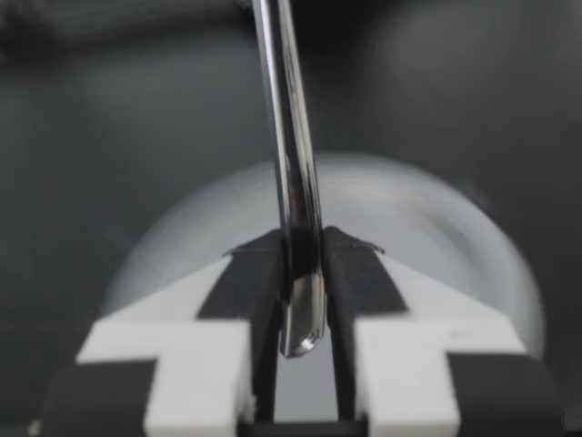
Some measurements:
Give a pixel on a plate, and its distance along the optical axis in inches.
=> <427, 219>, 15.2 in
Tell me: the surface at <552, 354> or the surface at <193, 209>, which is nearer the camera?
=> The surface at <552, 354>.
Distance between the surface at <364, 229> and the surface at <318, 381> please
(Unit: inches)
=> 4.3 in.
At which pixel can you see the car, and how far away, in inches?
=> Not in the image.
